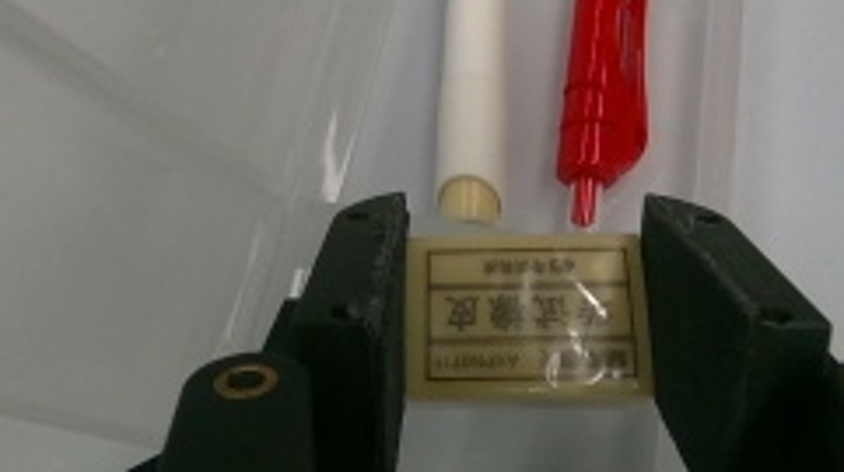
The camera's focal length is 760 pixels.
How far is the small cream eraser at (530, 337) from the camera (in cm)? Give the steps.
Physical size ≈ 2.0 cm
Endpoints: (530, 236), (530, 400)
Size in the image = 400 - 236 = 164 px
Depth = focal length × physical size / size in the image = 760 × 2.0 / 164 = 9.3 cm
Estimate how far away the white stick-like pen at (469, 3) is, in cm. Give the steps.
Physical size ≈ 1.2 cm
Endpoints: (448, 2), (507, 5)
Size in the image = √((507 - 448)² + (5 - 2)²) = 59 px
Depth = focal length × physical size / size in the image = 760 × 1.2 / 59 = 15.5 cm
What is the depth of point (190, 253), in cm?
15.0
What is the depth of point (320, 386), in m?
0.073
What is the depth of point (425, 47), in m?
0.163
